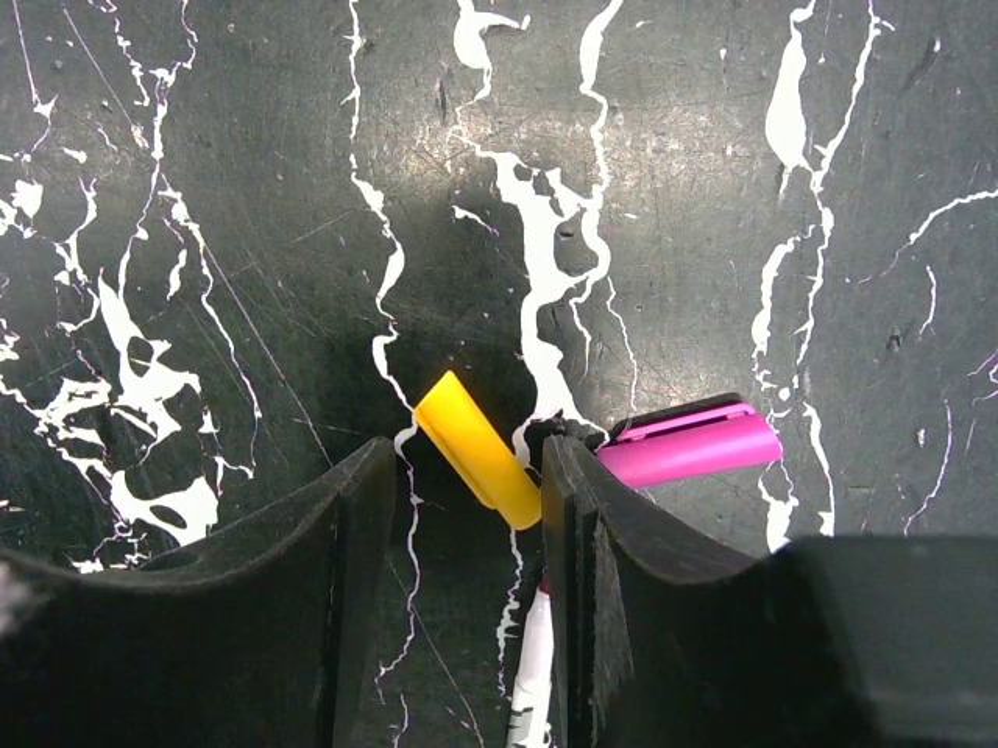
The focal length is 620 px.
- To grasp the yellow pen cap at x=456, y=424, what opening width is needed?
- around 1.3 cm
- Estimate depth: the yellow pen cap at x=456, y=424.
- around 14.2 cm
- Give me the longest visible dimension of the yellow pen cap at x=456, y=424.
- around 4.2 cm
